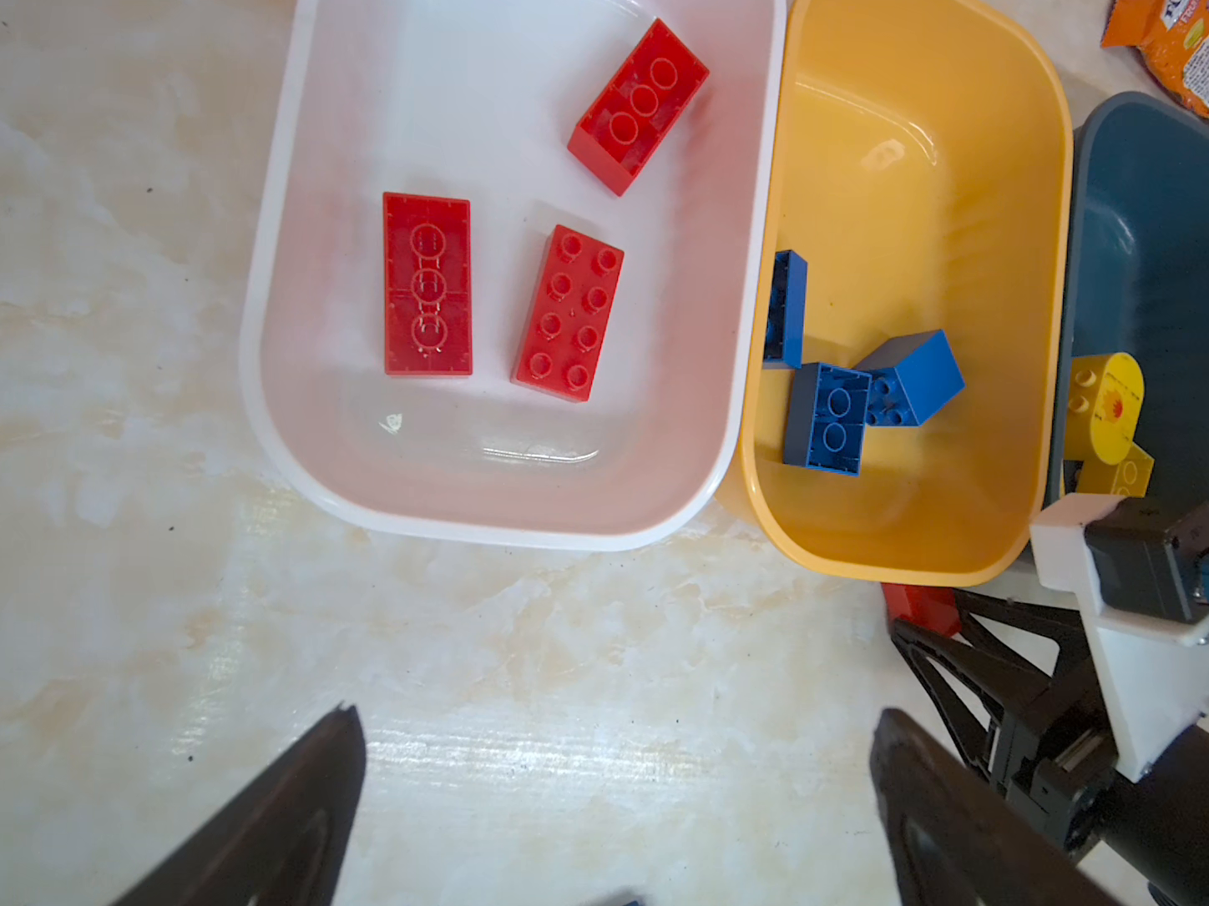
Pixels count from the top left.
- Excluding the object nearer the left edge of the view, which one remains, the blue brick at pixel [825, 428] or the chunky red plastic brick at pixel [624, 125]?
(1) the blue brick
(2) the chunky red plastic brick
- 1
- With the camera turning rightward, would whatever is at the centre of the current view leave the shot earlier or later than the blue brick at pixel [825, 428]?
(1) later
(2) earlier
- 2
